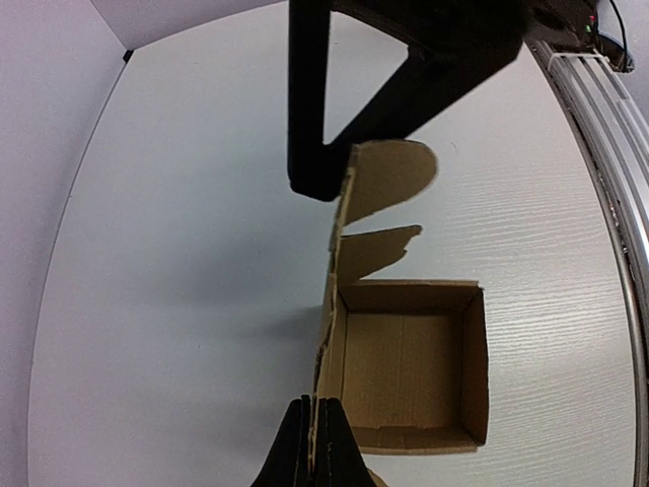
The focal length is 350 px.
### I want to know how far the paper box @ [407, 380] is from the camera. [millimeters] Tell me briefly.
Somewhere near 249 millimetres.

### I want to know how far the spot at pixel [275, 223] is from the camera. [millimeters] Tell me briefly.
Somewhere near 343 millimetres.

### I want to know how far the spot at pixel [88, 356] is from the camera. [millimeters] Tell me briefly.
Somewhere near 336 millimetres.

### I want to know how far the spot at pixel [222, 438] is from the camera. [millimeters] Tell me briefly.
Somewhere near 269 millimetres.

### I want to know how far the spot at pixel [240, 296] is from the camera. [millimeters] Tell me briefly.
Somewhere near 320 millimetres.

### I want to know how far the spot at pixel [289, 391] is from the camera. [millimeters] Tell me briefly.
Somewhere near 275 millimetres.

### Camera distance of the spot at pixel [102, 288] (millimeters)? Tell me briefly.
Roughly 368 millimetres.

